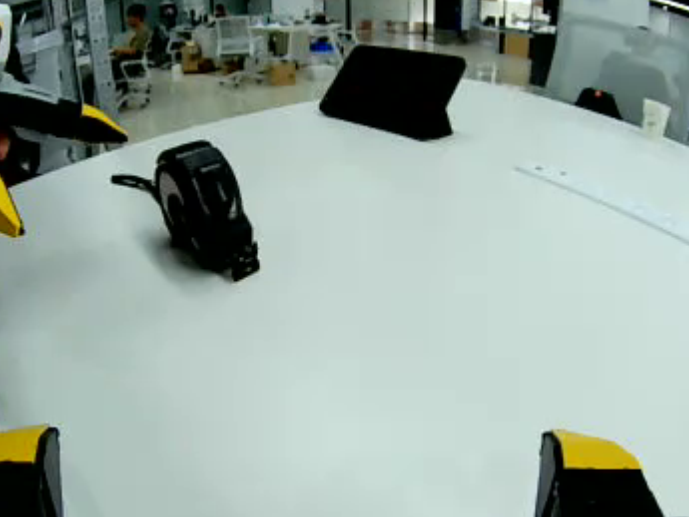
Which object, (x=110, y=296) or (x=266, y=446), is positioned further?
(x=110, y=296)

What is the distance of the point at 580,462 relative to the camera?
0.089m

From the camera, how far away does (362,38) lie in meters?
4.700

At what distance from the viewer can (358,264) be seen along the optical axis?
1.054 ft

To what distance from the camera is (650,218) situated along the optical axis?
15.86 inches

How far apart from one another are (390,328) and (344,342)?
31 mm

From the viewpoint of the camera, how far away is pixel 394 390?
0.223m

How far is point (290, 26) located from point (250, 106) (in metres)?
1.623

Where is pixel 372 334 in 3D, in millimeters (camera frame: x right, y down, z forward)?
(18, 47, 259)

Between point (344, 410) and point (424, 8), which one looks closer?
point (344, 410)

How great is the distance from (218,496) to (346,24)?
5.513 meters

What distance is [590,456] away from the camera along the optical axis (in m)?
0.091

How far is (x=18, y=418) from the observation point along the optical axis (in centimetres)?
17.8

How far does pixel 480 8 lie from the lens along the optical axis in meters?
4.759

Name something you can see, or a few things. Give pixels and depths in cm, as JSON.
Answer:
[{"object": "tape measure", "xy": [204, 204], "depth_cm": 28.6}]

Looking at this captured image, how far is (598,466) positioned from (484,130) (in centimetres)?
62.0

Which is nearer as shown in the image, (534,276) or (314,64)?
(534,276)

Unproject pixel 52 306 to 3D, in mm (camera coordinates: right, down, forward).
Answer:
(-216, 41, 262)
